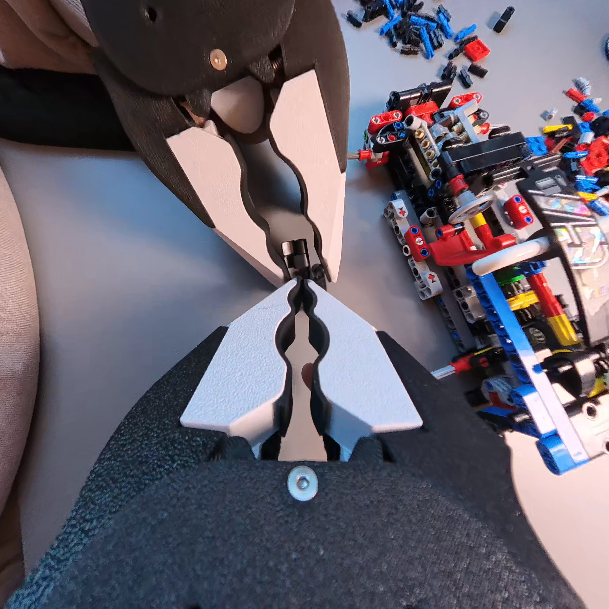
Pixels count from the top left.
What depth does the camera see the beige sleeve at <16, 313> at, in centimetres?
14.5 centimetres.
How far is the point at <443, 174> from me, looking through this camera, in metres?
0.148 metres.
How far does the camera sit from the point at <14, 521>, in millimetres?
139 millimetres.
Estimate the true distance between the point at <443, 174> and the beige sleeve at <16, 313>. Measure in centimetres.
25.7 centimetres.
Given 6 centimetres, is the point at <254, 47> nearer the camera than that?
No.
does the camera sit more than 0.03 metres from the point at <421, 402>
Yes.
